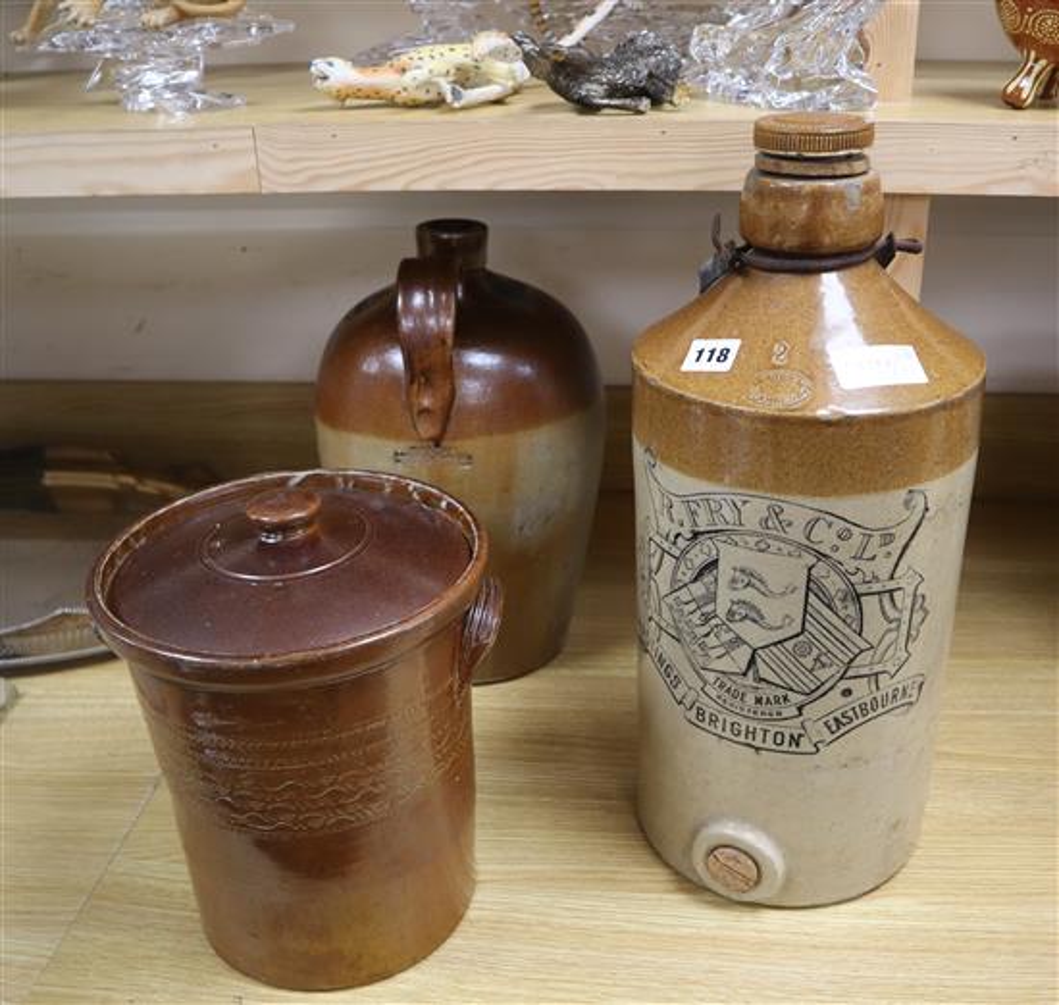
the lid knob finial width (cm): 3.9
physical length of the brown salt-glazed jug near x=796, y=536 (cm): 44.0
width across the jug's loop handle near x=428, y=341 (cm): 3.4
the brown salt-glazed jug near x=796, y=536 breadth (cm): 17.9
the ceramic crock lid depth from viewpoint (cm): 106.1
